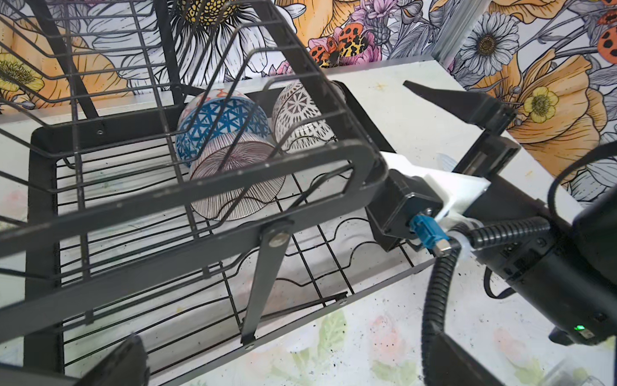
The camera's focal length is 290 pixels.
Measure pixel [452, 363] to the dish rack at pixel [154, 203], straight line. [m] approx. 0.092 meters
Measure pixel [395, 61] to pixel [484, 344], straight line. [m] approx. 0.567 meters
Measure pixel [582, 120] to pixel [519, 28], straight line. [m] approx. 0.206 meters
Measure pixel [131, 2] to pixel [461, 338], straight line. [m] approx. 0.571 meters
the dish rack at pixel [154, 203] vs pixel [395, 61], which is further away pixel [395, 61]
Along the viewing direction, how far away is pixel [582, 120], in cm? approx. 56.0 centimeters
